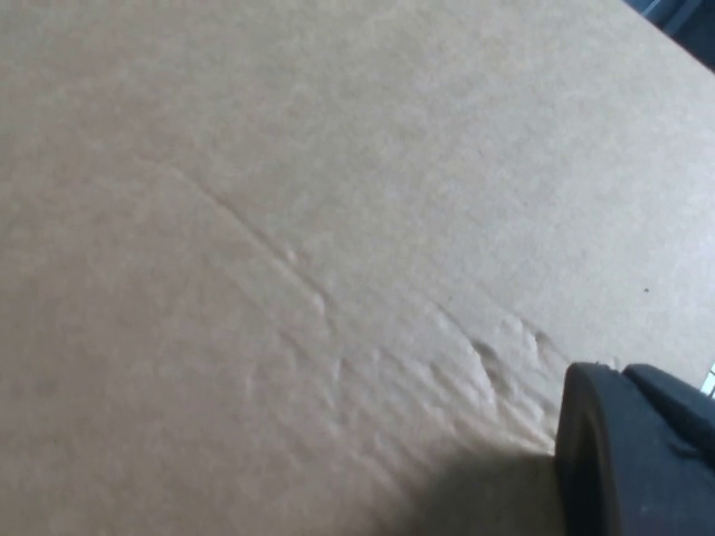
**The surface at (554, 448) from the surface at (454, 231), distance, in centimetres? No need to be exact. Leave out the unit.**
5

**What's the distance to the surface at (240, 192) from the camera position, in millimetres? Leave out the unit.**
138

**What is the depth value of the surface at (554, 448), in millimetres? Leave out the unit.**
120

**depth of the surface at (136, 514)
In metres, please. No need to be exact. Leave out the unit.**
0.10

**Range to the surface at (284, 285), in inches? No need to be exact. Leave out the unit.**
5

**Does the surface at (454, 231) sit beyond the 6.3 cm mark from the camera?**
Yes

